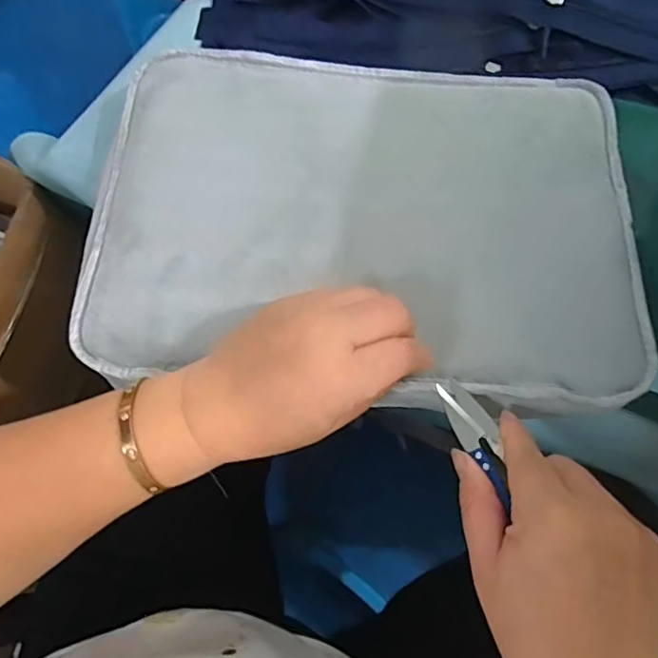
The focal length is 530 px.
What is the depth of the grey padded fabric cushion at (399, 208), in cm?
35.8
